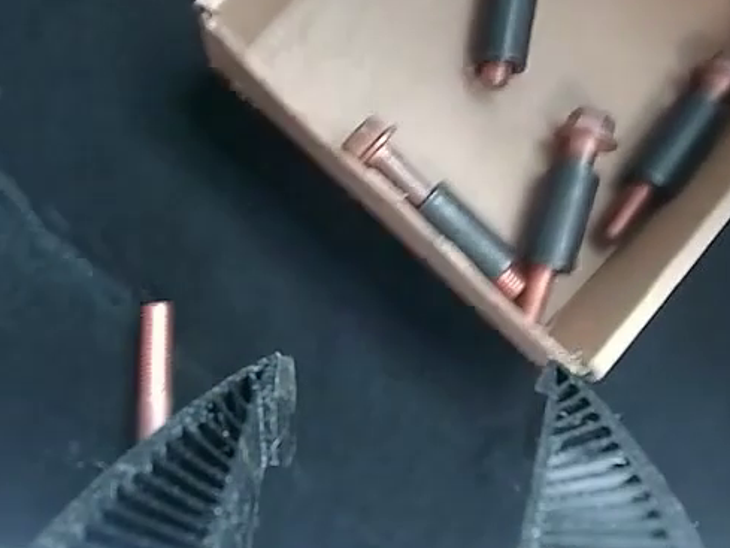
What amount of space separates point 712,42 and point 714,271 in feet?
0.28

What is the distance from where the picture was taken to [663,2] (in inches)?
10.25

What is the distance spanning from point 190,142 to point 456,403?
12.9cm

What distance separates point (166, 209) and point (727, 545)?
0.767 feet

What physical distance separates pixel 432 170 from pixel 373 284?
0.146 ft

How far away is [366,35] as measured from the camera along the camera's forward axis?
0.780ft

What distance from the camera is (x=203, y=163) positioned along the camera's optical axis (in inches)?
9.03

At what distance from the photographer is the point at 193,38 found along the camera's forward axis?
23.2 centimetres

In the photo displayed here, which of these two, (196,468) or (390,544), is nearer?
(196,468)

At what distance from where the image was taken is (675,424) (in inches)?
10.04

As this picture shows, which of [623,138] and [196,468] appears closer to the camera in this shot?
[196,468]

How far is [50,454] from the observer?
0.22 m

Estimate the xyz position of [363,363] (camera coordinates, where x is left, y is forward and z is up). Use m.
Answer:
(0.001, 0.235, -0.031)

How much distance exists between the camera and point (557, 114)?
24.9 centimetres

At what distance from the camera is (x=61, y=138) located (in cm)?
22.2

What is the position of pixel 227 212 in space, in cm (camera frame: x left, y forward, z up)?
(4.7, 23.0, 2.1)

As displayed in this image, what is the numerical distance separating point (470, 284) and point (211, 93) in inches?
4.33

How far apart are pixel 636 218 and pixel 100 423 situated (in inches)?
7.80

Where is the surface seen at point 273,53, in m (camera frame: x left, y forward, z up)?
(0.031, 0.231, 0.076)

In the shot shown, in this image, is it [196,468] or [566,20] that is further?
[566,20]

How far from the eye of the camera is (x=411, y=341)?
0.24 meters
